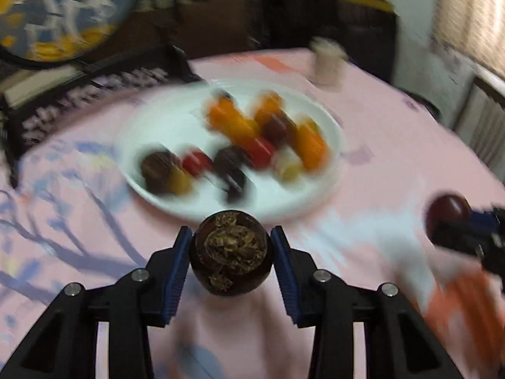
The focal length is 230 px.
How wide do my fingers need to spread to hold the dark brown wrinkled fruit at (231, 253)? I'd estimate 3.9 centimeters.
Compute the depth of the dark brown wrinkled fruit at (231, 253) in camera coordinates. Roughly 9.7 centimeters from the viewpoint.
